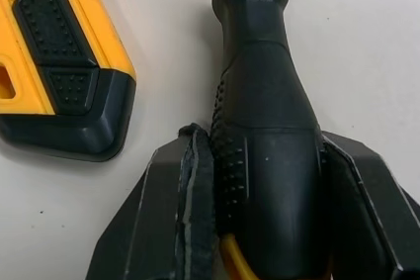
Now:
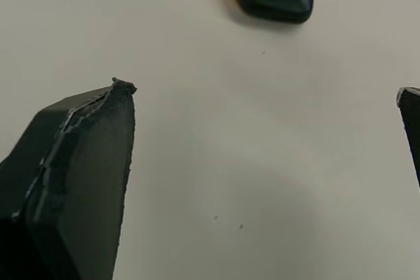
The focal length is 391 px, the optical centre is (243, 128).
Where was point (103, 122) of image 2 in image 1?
on the gripper
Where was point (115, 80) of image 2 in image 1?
out of view
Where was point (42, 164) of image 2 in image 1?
on the gripper
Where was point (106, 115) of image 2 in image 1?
on the gripper
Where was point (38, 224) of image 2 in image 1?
on the gripper
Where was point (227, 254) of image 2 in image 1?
out of view
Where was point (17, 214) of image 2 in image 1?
on the gripper
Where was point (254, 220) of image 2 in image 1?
out of view
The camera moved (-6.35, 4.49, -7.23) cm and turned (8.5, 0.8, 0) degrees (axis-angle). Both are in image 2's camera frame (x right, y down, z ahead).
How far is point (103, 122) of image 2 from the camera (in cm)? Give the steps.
Same point in image 1: it moves with the camera, so can't triangulate
Depth ~ 7.3 cm
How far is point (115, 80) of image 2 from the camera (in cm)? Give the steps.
Same point in image 1: out of view, so can't triangulate
Depth ~ 13.4 cm
